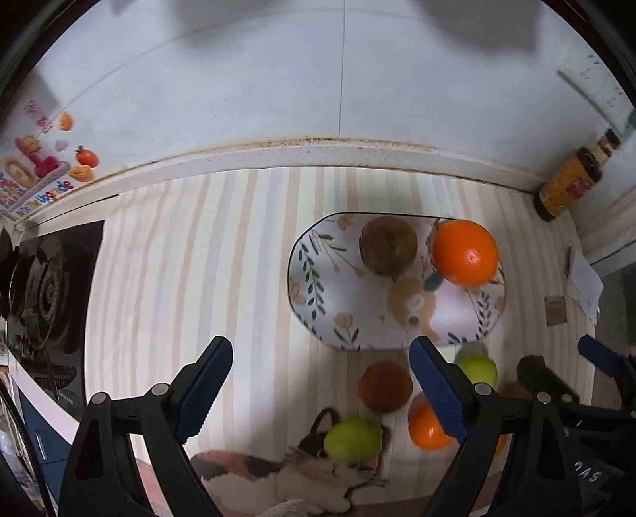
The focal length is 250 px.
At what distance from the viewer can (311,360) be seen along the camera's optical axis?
257 mm

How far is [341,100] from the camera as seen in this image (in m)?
0.233

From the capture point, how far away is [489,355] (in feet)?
0.817

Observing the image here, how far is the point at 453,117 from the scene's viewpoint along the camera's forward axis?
0.235 meters

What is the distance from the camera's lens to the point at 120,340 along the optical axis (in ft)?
0.857

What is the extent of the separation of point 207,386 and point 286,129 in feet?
1.004

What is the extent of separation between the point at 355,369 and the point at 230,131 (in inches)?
13.29

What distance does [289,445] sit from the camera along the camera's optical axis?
0.743 ft

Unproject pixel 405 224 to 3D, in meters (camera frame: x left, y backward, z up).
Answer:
(-0.087, -0.237, 0.046)

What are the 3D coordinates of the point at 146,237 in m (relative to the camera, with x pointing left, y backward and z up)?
(0.271, -0.308, 0.052)

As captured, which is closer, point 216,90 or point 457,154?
point 216,90

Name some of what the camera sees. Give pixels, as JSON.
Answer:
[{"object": "dark hob", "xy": [47, 286]}]

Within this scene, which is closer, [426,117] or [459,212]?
[426,117]

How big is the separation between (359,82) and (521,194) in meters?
0.357

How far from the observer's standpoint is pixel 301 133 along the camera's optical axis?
0.287m

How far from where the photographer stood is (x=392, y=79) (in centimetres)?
19.8

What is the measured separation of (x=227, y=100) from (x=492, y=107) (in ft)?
1.084

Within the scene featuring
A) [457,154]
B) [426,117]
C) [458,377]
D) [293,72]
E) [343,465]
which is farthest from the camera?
[457,154]
